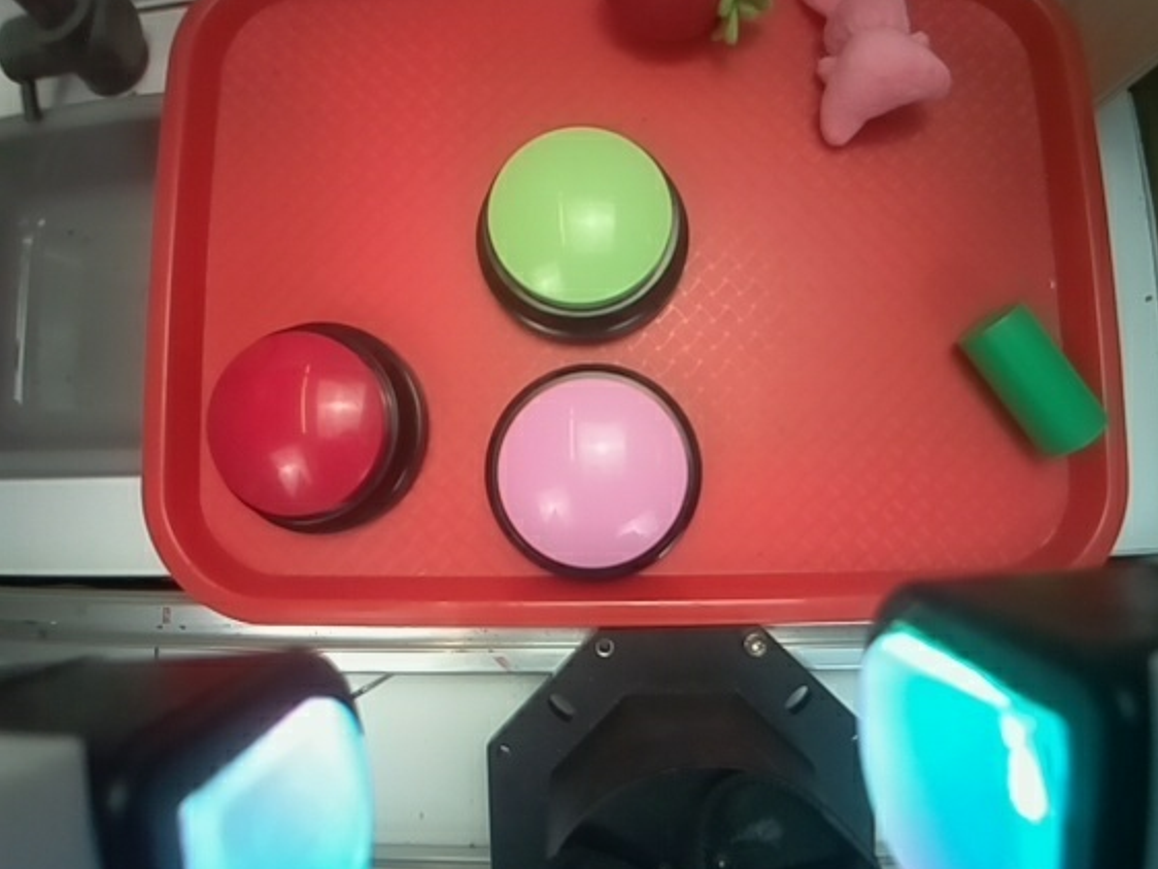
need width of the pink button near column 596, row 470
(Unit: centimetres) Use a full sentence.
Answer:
Side to side, the width of the pink button near column 596, row 470 is about 7.9 cm.
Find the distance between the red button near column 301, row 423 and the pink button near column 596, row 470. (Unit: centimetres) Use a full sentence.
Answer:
Going straight from the red button near column 301, row 423 to the pink button near column 596, row 470 covers 10.9 cm.
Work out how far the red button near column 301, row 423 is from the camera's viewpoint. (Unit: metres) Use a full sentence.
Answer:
The camera is separated from the red button near column 301, row 423 by 0.246 m.
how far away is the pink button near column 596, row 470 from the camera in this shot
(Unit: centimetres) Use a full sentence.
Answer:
The pink button near column 596, row 470 appears at a camera distance of 25.0 cm.
